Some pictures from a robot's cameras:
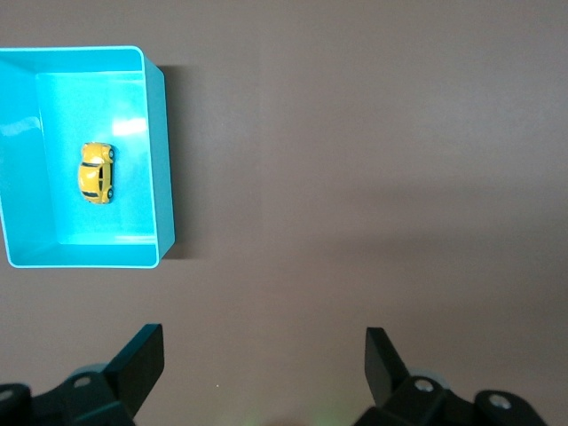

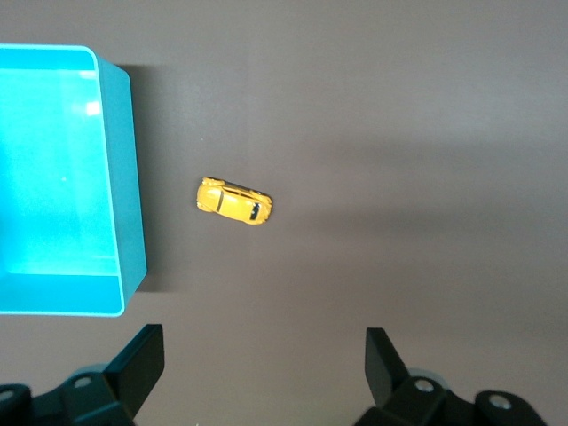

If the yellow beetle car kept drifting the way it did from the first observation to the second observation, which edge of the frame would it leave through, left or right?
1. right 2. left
1
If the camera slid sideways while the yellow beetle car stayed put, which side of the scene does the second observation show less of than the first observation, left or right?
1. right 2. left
1
